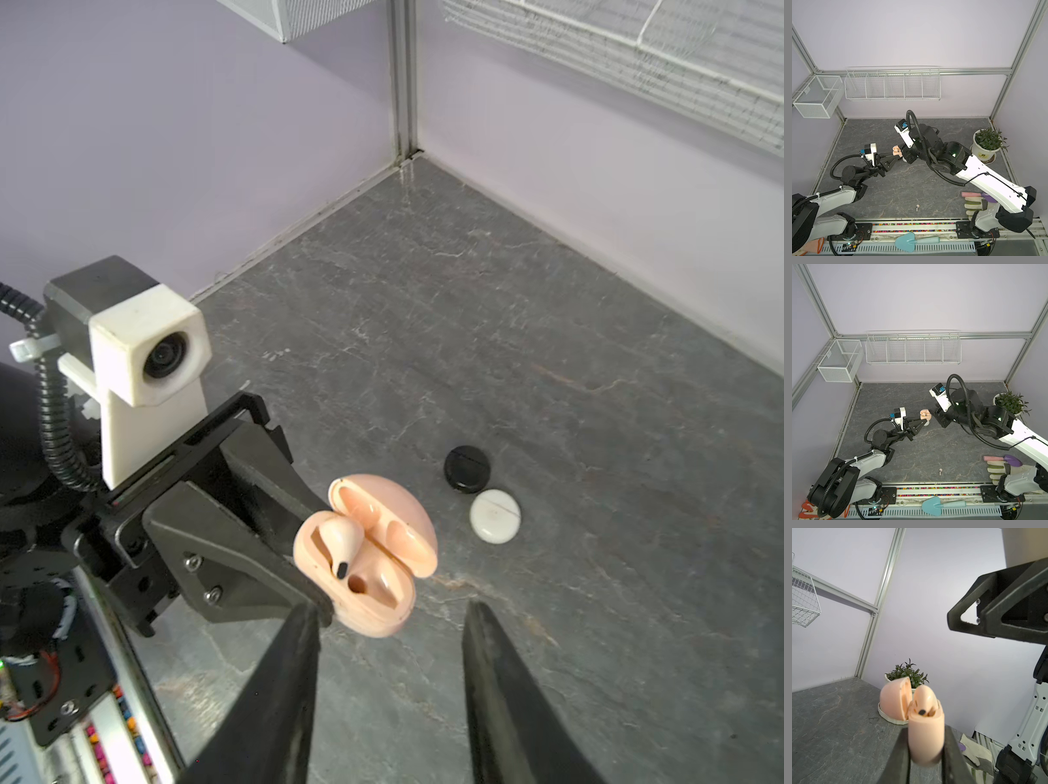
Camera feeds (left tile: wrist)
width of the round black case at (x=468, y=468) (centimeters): 5.1
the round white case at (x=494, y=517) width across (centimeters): 5.1
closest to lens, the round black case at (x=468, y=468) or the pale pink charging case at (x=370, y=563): pale pink charging case
